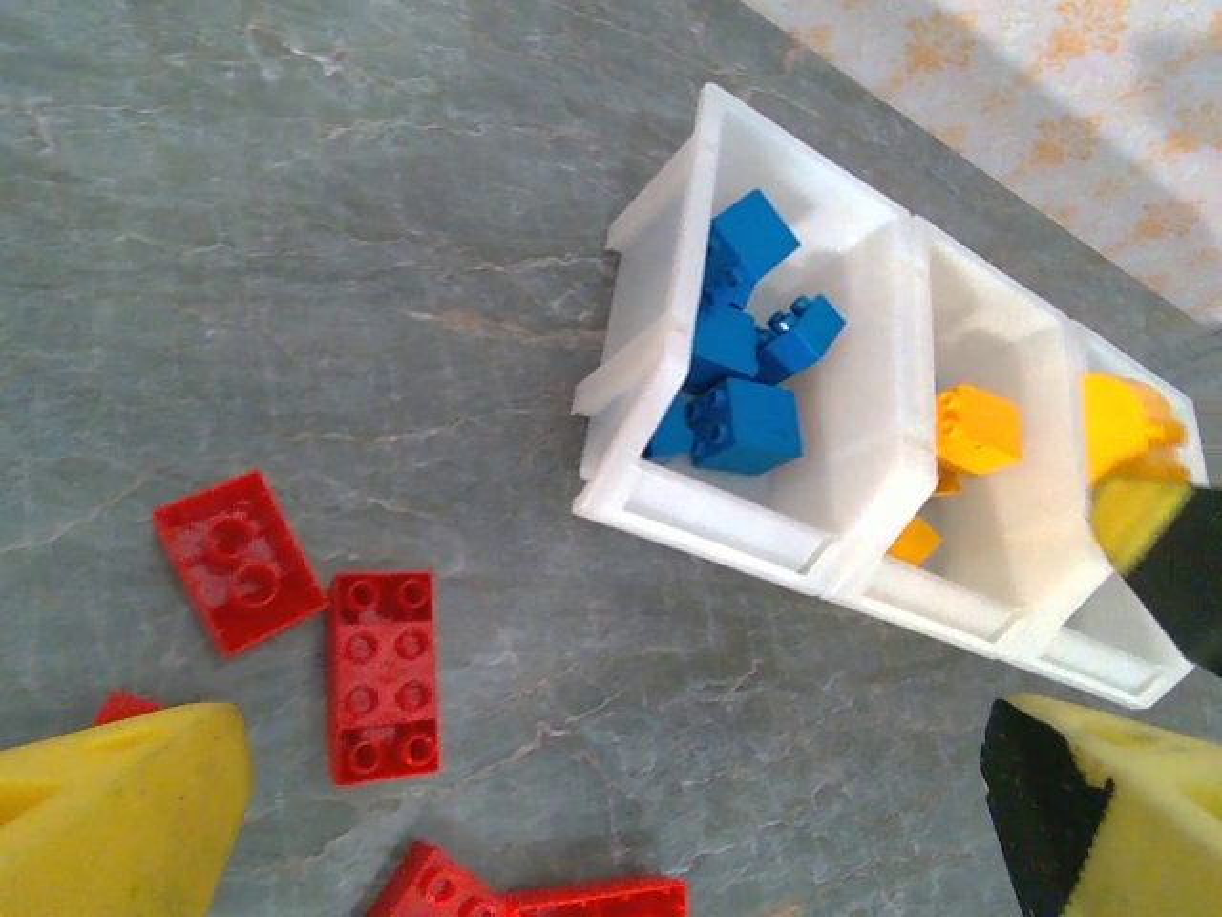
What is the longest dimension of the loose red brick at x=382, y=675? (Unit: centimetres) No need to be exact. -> 6 cm
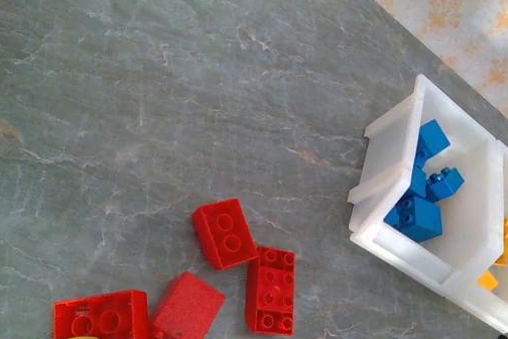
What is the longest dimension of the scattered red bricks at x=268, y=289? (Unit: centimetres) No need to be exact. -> 6 cm
